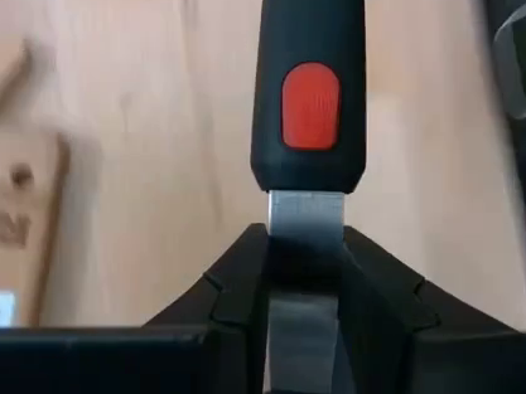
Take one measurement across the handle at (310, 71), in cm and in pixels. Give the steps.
Real span ≈ 2.3 cm
Opposite edges: (257, 71), (365, 71)
Apparent span = 365 - 257 = 108 px
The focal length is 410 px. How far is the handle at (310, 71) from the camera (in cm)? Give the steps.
Distance from the camera = focal length · real span / apparent span = 410 · 2.3 / 108 = 8.7 cm
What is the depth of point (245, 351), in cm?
6.6
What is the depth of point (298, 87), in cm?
8.5
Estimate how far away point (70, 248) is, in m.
0.15
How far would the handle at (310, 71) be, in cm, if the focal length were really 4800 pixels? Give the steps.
Distance from the camera = focal length · real span / apparent span = 4800 · 2.3 / 108 = 102.2 cm
